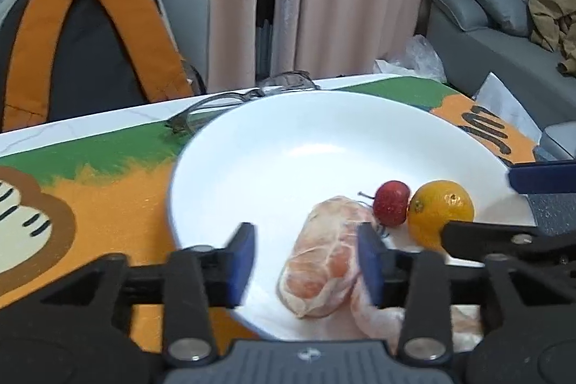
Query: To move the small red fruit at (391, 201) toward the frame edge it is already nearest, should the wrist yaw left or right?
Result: left
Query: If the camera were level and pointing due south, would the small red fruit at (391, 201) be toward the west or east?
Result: west
